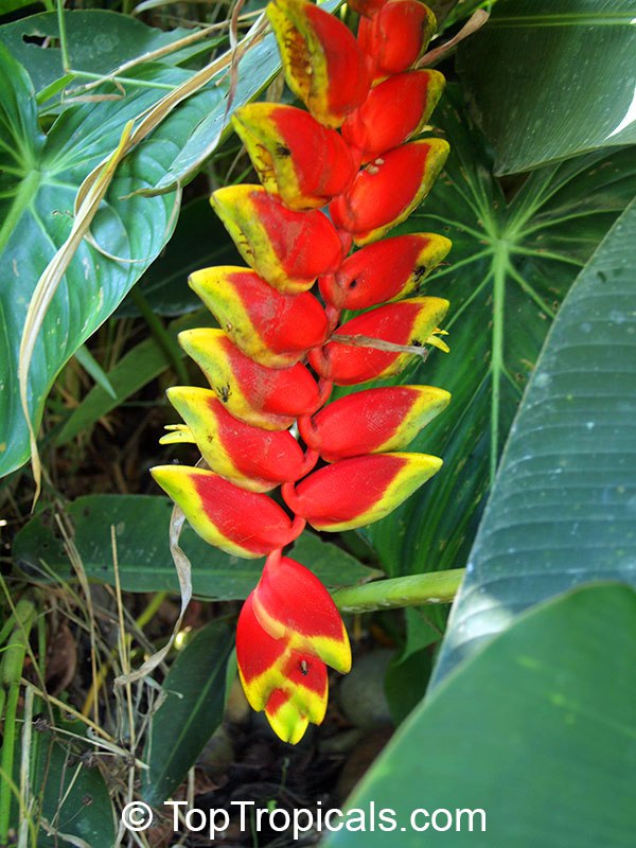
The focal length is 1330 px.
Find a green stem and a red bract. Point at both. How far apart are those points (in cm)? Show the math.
Green stem: pixel (401, 592), depth: about 83.2 cm
Red bract: pixel (261, 315), depth: about 74.3 cm
Difference in the image plane: about 18.6 cm
Depth difference = 83.2 - 74.3 = 8.9 cm
Distance = sqrt(difference in the image plane^2 + depth difference^2) = sqrt(18.6^2 + 8.9^2) = 20.6 cm
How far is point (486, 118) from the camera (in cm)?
97.1
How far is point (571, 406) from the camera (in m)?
0.723
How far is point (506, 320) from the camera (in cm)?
101.3
